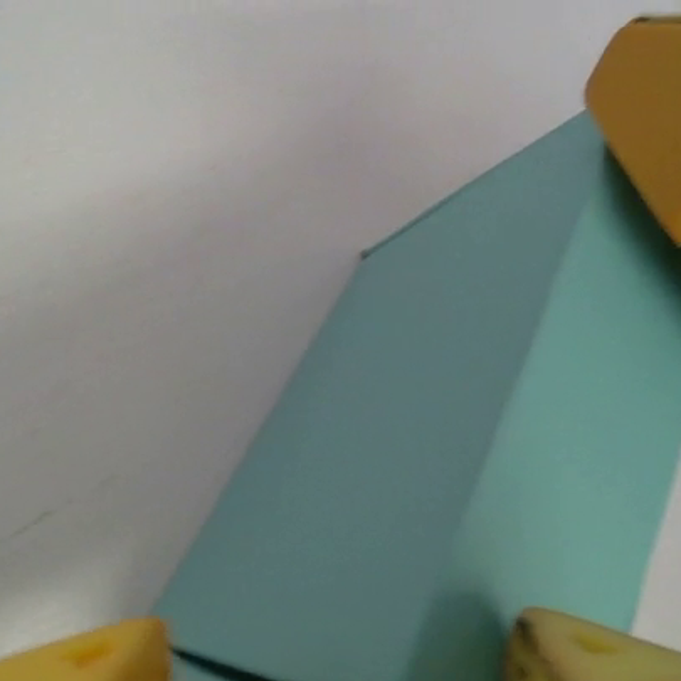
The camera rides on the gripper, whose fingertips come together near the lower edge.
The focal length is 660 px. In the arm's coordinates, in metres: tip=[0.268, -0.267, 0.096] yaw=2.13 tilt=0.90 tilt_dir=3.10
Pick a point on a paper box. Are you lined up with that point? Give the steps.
Paper box: at (438, 506)
Going straight down, the gripper lands at: (342, 648)
Gap right in the picture ≈ 0.015 m
Gap up in the picture ≈ 0.020 m
Picture right, in the arm's axes = (cos(yaw), sin(yaw)) = (cos(2.13), sin(2.13)) = (-0.531, 0.848)
Picture up, in the arm's axes = (-sin(yaw), cos(yaw)) = (-0.848, -0.531)
Move = gap right * picture right + gap up * picture up = 0.015 * (-0.531, 0.848) + 0.020 * (-0.848, -0.531) = (-0.025, 0.002) m
New position = tip + move = (0.268, -0.267) + (-0.025, 0.002) = (0.243, -0.265) m
Distance to move = sqrt((-0.025)^2 + 0.002^2) = 0.025 m
Lined up (within 0.02 m)? 0.025 >= 0.02, so no
